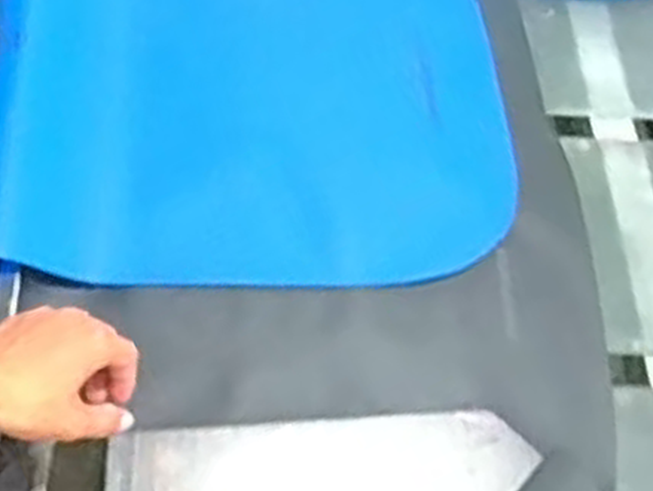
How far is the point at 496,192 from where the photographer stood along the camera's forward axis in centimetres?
87.8

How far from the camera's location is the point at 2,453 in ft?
2.300

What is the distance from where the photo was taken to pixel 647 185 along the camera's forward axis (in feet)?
3.027

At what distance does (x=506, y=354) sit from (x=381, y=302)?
0.102 metres

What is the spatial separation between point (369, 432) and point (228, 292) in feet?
0.496

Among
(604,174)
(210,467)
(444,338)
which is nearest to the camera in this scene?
(210,467)

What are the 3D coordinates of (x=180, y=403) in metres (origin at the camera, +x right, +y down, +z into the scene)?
(-0.108, 0.117, 0.754)

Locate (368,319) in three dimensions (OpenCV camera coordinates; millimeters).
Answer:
(31, 57, 813)

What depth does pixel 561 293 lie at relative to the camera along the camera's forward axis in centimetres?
84.8

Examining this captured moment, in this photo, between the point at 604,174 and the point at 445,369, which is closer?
the point at 445,369

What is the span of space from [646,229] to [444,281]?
18.4 centimetres

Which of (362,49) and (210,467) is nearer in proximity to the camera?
(210,467)

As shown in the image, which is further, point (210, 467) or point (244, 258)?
point (244, 258)

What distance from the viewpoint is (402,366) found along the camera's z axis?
79.9 cm

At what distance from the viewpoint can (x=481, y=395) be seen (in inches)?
31.39

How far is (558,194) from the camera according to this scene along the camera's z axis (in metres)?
0.893

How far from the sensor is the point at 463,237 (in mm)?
851

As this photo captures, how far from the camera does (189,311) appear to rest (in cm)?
79.0

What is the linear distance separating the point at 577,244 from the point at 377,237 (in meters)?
0.168

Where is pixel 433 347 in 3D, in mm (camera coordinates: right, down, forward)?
(81, 78, 809)

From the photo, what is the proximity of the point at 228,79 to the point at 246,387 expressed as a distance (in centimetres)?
28.2

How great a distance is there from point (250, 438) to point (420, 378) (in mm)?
140

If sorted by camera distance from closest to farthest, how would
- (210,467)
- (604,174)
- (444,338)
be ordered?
1. (210,467)
2. (444,338)
3. (604,174)
